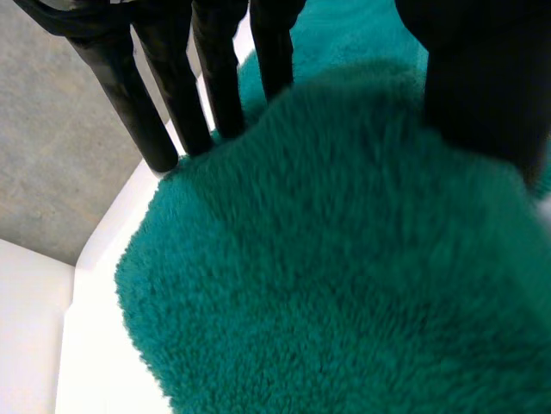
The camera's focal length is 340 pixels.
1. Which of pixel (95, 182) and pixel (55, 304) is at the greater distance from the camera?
Pixel (95, 182).
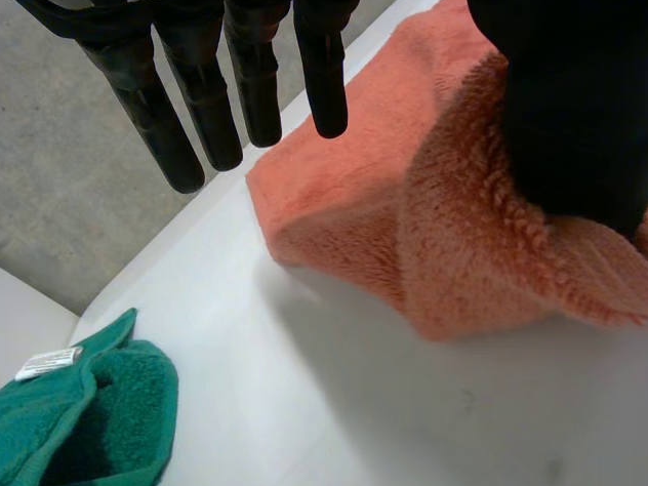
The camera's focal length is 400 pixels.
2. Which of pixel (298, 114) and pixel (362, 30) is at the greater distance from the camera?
Pixel (362, 30).
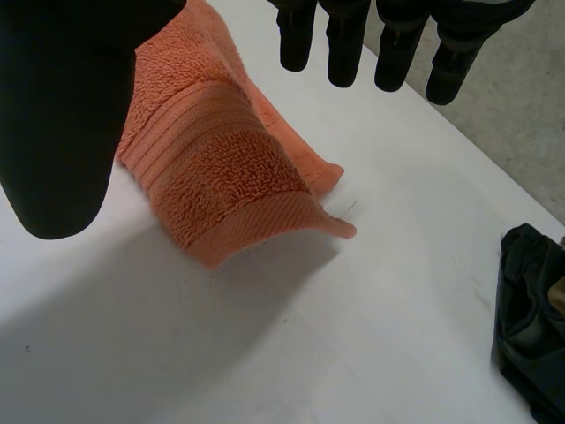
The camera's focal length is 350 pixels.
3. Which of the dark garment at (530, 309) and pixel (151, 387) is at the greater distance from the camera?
The dark garment at (530, 309).
